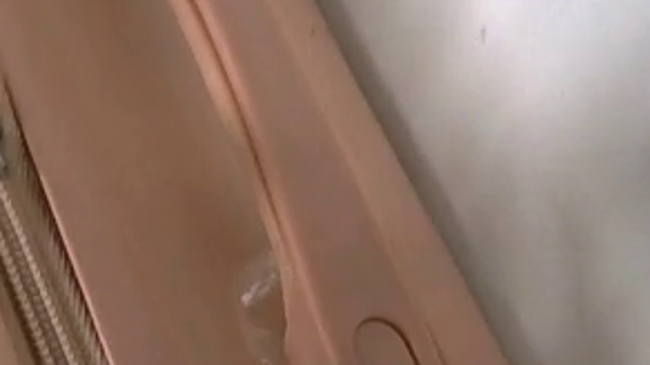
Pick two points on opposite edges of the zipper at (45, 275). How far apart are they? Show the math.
Real size ≈ 1.4 cm
Endpoints: (6, 291), (71, 266)
Size in the image = √((71 − 6)² + (291 − 266)²) = 70 px
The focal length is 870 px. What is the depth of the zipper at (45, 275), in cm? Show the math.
Distance = focal length × real size / size in the image = 870 × 1.4 / 70 = 17.4 cm
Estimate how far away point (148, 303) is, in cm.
17.6
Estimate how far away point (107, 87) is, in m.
0.19
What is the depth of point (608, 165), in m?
0.20
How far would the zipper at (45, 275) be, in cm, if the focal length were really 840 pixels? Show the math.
Distance = focal length × real size / size in the image = 840 × 1.4 / 70 = 16.8 cm
